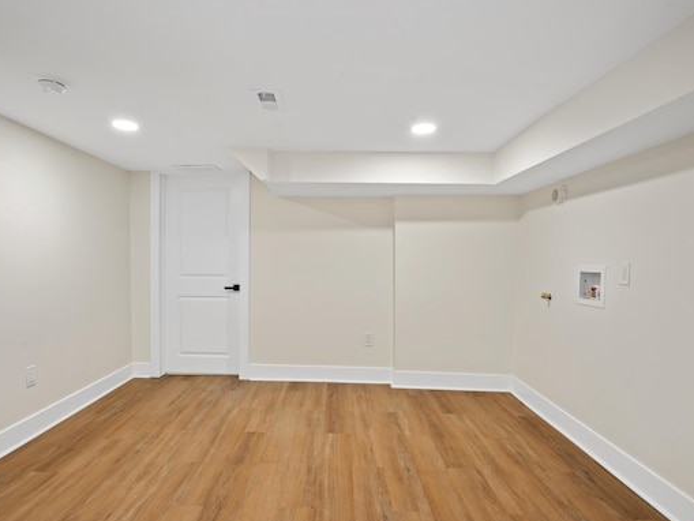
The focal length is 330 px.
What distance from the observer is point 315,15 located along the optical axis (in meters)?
1.21

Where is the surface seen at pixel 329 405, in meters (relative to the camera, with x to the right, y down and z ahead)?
(-0.17, 1.28, 2.88)

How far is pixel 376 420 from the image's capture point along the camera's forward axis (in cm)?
263

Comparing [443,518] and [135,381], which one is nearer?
[443,518]

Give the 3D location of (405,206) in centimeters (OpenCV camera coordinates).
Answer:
(57, -54, 333)

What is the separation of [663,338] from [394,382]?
211 centimetres

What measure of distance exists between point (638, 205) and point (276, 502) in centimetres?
264

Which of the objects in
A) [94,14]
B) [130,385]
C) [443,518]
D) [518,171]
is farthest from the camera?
[130,385]

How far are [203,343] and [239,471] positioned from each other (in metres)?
1.91

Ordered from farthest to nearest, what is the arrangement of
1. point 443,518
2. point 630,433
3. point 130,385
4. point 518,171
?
point 130,385 > point 518,171 > point 630,433 > point 443,518

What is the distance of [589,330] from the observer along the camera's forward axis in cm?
235

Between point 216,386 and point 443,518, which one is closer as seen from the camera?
point 443,518

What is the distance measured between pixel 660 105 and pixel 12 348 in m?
3.82

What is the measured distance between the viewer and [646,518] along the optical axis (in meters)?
1.71

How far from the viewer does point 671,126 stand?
1.62 meters

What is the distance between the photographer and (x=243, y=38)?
133cm

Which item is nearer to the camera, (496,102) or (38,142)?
(496,102)

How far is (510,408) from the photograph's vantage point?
293 centimetres

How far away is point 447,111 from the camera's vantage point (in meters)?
2.02

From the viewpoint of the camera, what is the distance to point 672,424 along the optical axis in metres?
1.76

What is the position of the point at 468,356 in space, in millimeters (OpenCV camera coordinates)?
(1196, 964, 3325)

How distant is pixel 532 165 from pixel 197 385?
11.6ft

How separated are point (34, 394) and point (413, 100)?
128 inches
